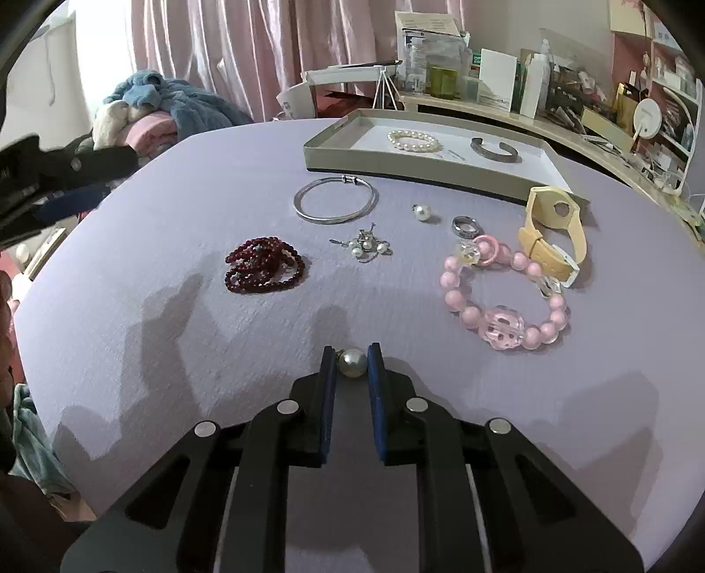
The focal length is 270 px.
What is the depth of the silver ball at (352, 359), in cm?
13.0
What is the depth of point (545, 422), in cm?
9.7
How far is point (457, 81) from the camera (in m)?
0.568
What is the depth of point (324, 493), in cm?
8.9
